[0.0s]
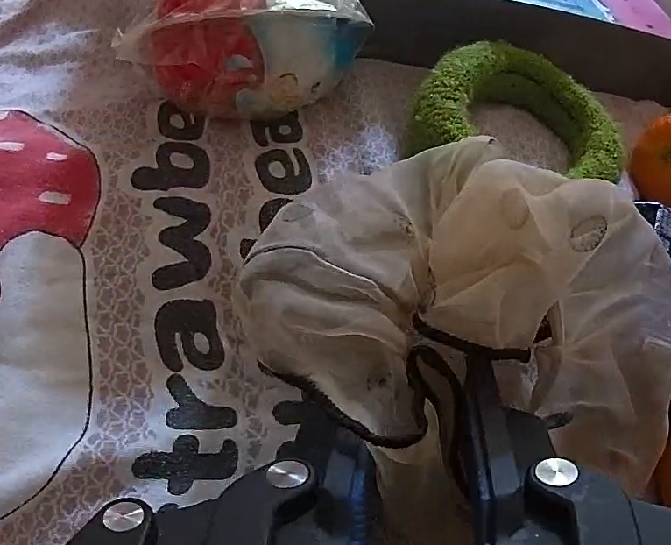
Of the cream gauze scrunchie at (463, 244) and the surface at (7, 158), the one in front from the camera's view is the cream gauze scrunchie at (463, 244).
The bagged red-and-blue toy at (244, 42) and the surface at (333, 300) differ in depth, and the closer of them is the surface at (333, 300).
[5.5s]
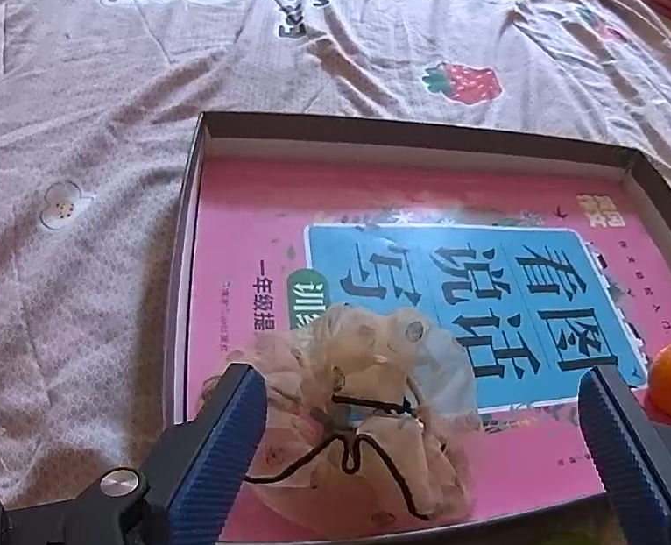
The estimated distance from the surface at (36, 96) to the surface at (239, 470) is 0.313 meters.
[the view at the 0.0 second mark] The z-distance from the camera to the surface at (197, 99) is 0.140 meters.
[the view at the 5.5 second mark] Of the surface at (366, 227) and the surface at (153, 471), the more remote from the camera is the surface at (366, 227).
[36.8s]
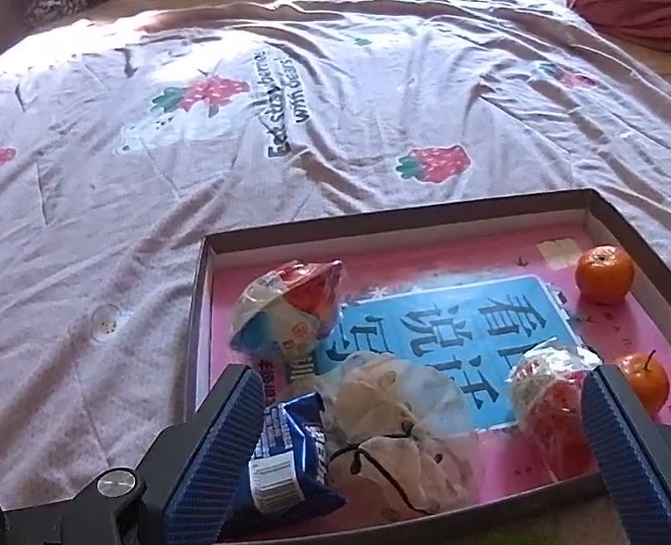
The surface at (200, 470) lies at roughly 0.087 meters from the camera.
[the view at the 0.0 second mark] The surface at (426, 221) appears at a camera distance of 0.100 meters.
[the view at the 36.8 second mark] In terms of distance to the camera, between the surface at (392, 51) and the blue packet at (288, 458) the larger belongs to the surface at (392, 51).
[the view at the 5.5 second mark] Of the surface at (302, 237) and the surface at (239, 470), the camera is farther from the surface at (302, 237).
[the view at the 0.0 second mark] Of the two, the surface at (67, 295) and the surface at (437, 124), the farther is the surface at (437, 124).
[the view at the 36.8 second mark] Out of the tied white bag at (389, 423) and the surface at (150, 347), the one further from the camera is the surface at (150, 347).
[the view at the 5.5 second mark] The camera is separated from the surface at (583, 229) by 0.314 meters.
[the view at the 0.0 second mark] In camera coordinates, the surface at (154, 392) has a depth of 0.113 meters.
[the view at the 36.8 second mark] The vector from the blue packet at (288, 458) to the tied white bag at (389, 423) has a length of 0.051 meters.
